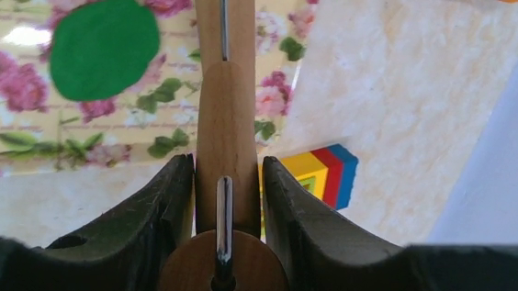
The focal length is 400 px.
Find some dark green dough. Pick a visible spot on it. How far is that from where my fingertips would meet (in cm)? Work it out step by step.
Where the fingertips would meet: at (226, 164), depth: about 14.9 cm
Dark green dough: at (106, 35), depth: about 25.6 cm
Forward = object depth - fingertip depth = 25.6 - 14.9 = 10.7 cm
Right of the fingertips: about -8.1 cm
Down from the fingertips: about -6.8 cm
Straight-line distance = sqrt(forward^2 + right^2 + down^2) = sqrt(10.7^2 + (-8.1)^2 + (-6.8)^2) = 15.0 cm
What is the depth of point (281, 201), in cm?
9.9
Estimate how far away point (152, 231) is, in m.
0.081
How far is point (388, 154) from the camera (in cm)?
47.6
